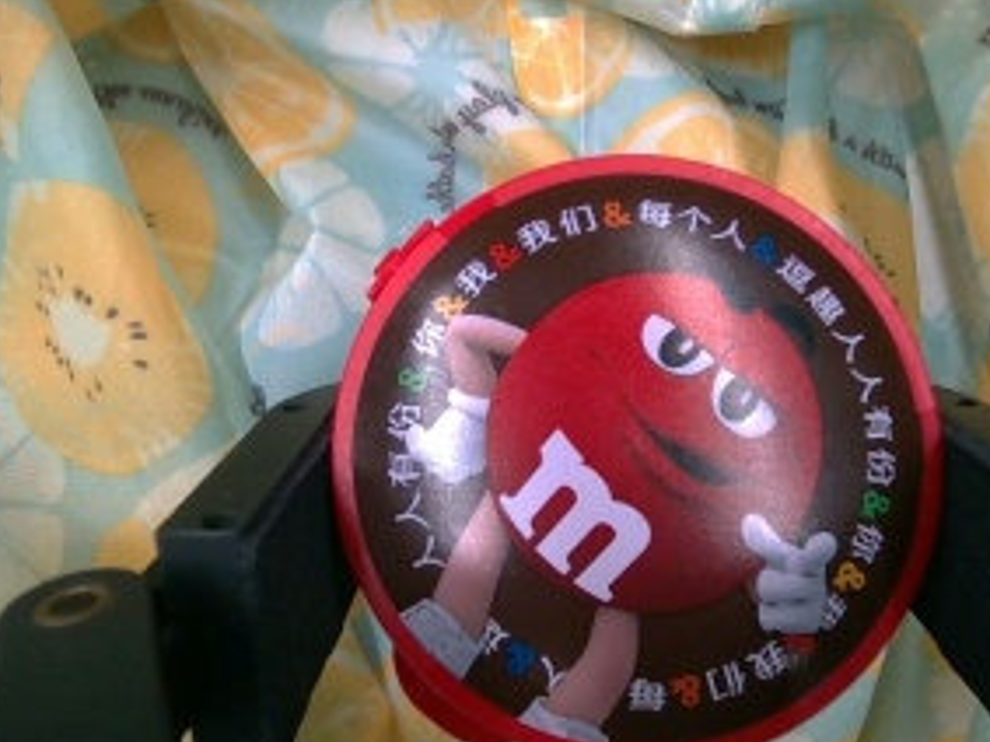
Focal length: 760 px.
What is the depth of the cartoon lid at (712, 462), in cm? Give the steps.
True size ≈ 6.4 cm
Opposite edges: (334, 462), (939, 462)
Size in pixels = 939 - 334 = 605 px
Distance from the camera = focal length · true size / size in pixels = 760 · 6.4 / 605 = 8.0 cm
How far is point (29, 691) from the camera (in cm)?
5.3
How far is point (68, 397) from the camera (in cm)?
12.3
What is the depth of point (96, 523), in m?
0.12
